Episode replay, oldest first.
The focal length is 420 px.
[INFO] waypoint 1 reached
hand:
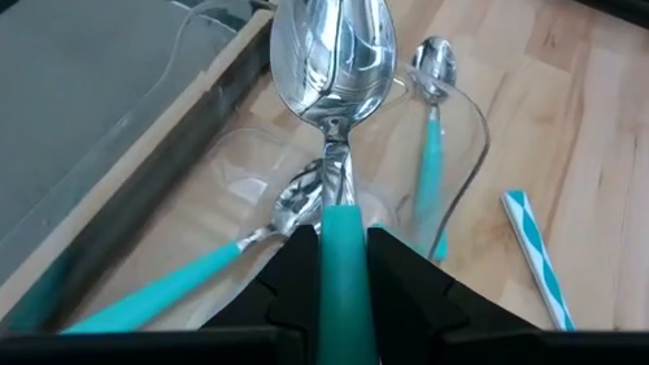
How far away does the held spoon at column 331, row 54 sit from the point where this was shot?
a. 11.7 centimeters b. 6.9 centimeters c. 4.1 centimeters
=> a
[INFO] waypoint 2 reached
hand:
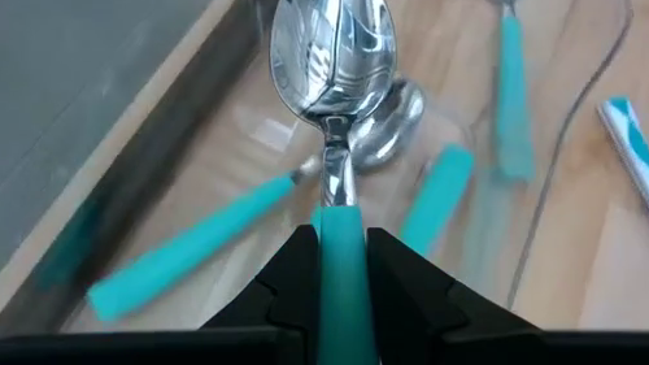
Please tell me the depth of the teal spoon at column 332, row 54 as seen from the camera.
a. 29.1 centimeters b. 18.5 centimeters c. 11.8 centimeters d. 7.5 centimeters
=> c
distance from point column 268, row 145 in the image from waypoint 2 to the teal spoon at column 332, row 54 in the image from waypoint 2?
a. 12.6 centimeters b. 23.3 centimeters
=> a
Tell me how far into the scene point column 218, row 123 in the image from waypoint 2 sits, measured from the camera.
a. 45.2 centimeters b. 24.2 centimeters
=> b
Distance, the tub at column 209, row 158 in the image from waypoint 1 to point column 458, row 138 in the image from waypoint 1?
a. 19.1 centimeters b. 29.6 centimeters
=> a
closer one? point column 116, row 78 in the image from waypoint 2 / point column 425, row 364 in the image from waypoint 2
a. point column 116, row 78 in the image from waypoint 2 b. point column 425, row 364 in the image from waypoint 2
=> b
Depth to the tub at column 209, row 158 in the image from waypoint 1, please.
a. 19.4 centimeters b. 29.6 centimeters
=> b
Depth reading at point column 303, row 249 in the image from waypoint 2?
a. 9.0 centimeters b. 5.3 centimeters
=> a
